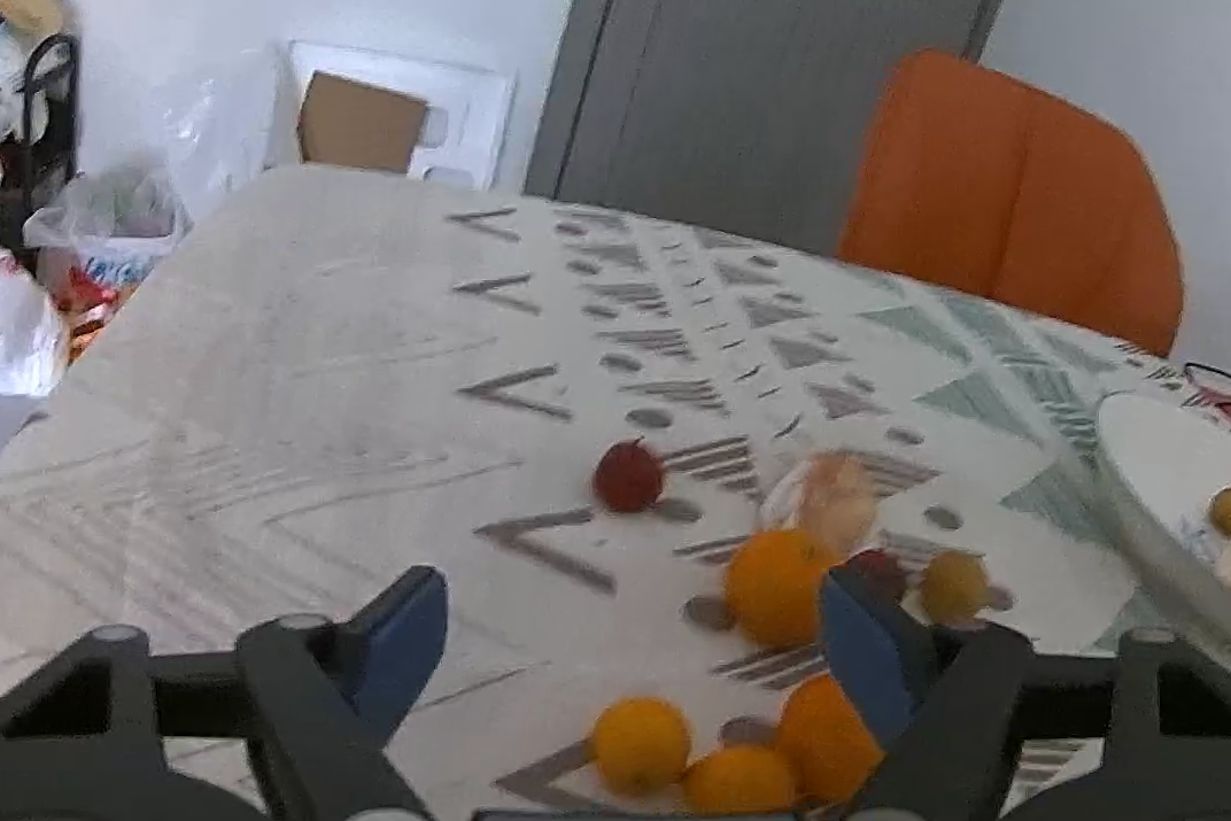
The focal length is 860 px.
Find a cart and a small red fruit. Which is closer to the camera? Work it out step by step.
Cart: at (60, 115), depth ≈ 138.7 cm
Small red fruit: at (629, 478), depth ≈ 29.1 cm
Compare the depths: 29.1 < 138.7
Closer: small red fruit
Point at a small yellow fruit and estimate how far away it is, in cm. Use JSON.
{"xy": [953, 587], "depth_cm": 28.3}
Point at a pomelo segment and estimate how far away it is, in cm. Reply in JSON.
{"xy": [833, 493], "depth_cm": 31.4}
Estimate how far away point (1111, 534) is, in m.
0.369
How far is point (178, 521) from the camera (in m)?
0.226
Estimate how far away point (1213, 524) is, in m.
0.406
